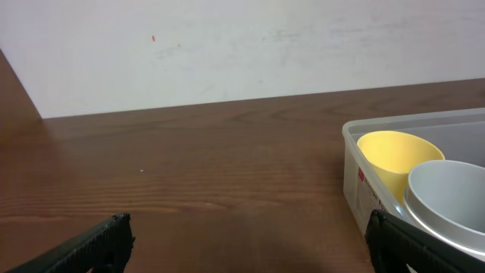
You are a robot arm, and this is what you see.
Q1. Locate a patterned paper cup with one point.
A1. not in frame

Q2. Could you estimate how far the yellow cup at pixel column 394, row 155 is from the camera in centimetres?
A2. 27.8

